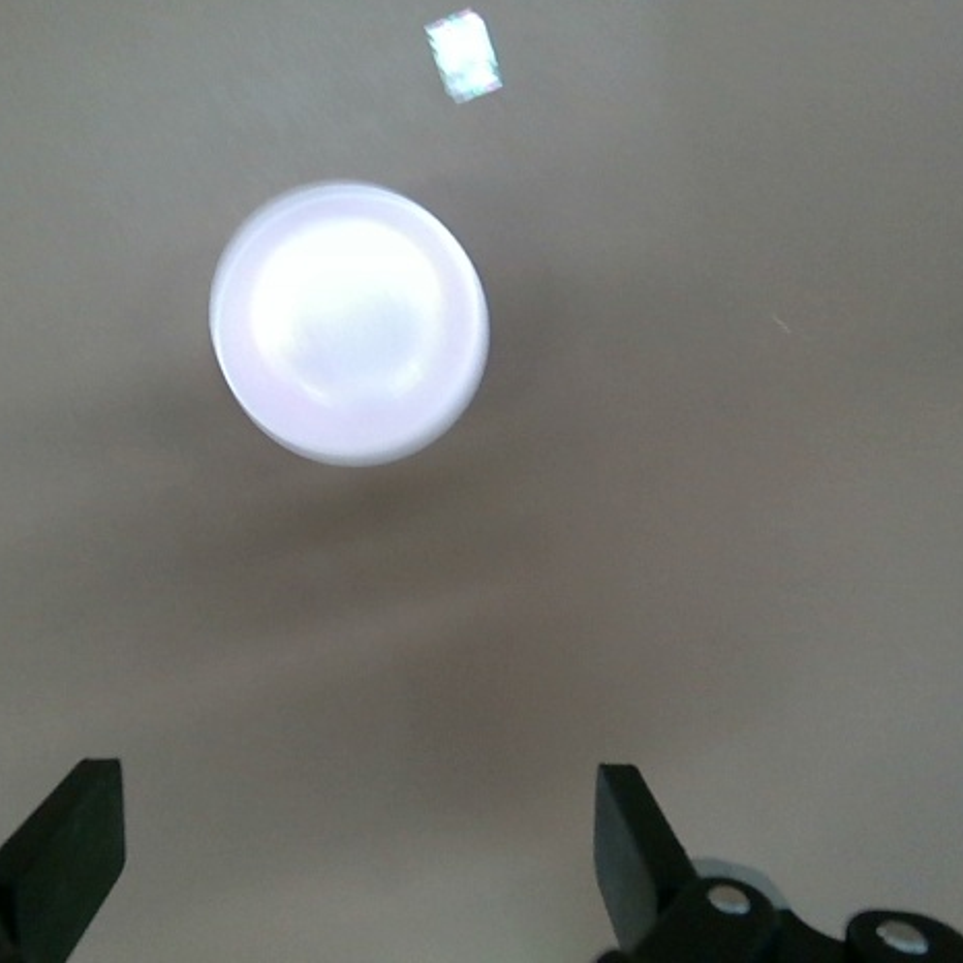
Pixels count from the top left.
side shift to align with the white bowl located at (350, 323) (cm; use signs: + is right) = -2
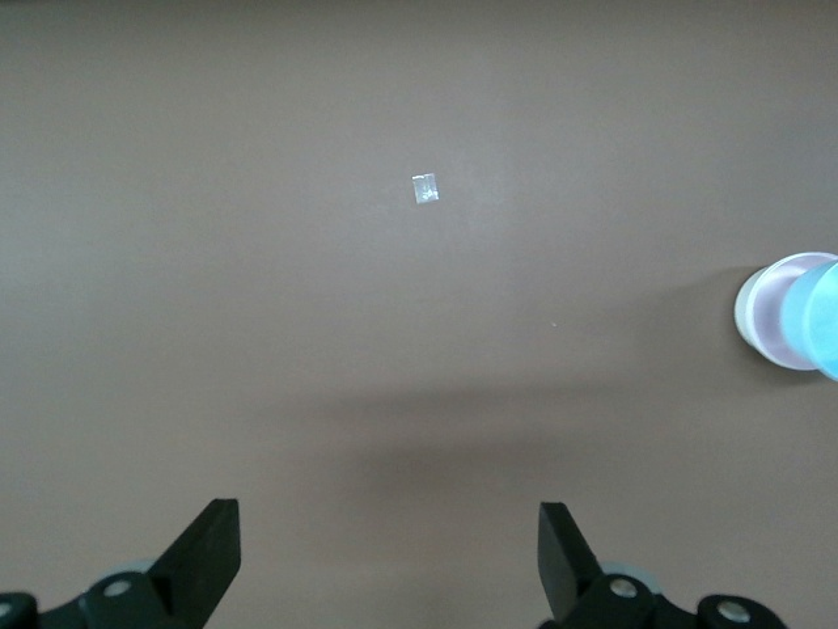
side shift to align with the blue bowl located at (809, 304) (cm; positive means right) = +34
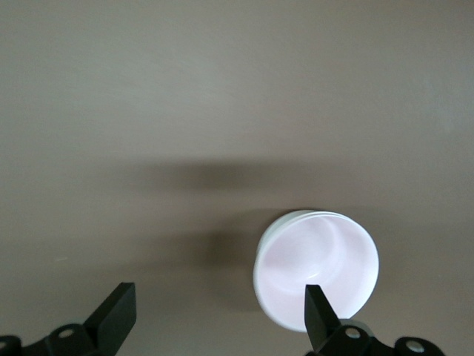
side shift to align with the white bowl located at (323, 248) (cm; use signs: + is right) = +10
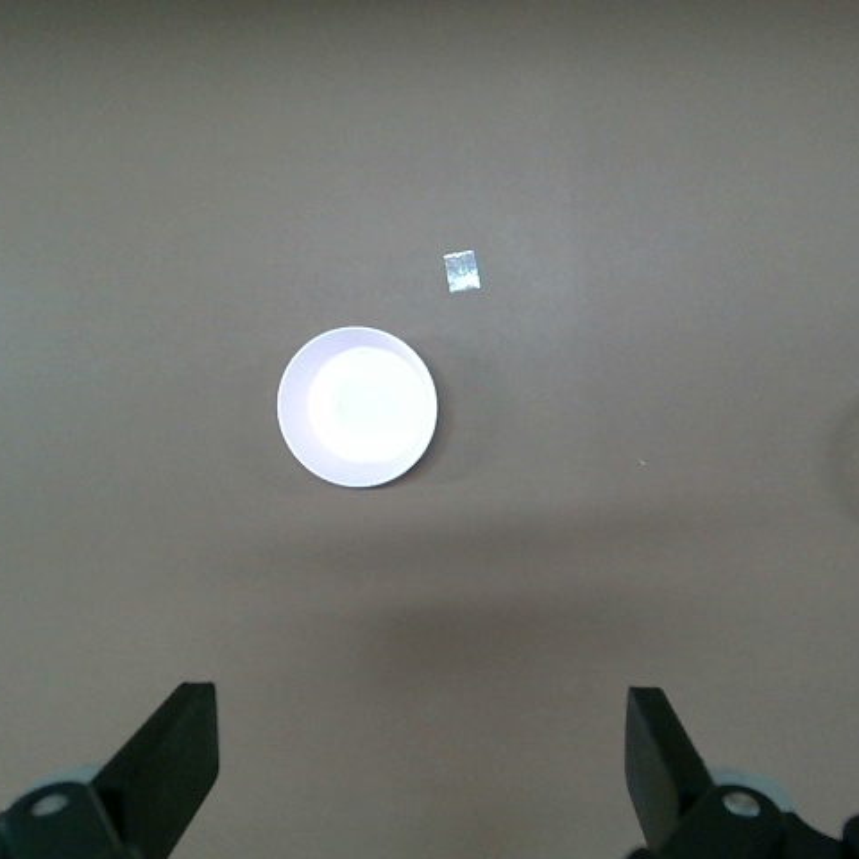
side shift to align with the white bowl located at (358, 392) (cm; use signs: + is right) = -8
